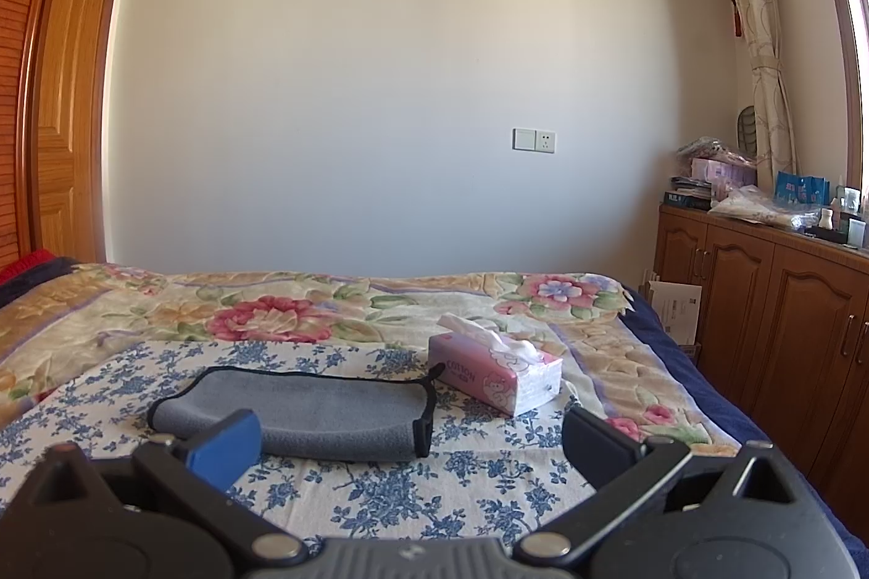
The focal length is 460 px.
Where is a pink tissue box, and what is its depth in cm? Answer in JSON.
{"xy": [502, 380], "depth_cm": 49.1}
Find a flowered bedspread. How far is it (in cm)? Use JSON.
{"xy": [103, 338], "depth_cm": 67.6}
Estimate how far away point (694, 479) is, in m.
0.073
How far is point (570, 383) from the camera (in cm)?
55.7
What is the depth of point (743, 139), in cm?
148.2
